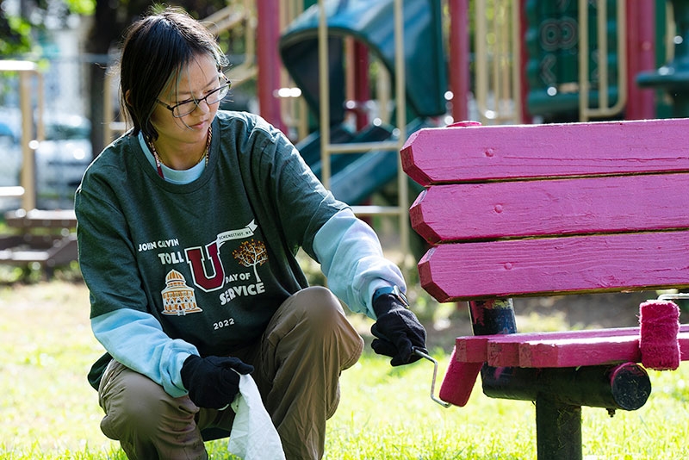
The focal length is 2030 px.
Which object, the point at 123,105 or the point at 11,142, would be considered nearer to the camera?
the point at 123,105

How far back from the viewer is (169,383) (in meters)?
4.61

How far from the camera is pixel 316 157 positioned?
13.9m

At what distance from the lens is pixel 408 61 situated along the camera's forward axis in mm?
12336

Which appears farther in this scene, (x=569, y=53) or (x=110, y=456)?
(x=569, y=53)

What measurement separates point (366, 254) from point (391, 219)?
1043 cm

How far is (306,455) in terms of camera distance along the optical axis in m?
4.97

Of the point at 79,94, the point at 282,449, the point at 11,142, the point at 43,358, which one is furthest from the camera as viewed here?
the point at 79,94

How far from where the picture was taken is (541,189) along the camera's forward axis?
5059 mm

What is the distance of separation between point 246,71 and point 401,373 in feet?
25.2

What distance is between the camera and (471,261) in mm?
4902

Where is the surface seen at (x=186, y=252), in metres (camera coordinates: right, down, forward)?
(-0.40, 0.06, 5.09)

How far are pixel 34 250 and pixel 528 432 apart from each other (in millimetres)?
11859

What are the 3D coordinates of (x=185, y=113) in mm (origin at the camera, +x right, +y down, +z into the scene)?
(-381, -280, 4871)

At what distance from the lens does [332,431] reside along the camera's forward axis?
673cm

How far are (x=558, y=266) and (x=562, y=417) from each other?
40 centimetres

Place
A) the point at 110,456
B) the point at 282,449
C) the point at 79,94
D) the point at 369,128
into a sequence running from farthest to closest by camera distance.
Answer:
the point at 79,94 → the point at 369,128 → the point at 110,456 → the point at 282,449

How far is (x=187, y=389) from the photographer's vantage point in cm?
449

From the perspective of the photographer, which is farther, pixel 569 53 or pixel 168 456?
pixel 569 53

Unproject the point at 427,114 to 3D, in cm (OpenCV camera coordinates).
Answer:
(52, -73, 1273)

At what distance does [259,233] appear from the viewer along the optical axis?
207 inches

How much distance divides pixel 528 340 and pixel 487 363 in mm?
319

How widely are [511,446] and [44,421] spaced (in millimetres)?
2326
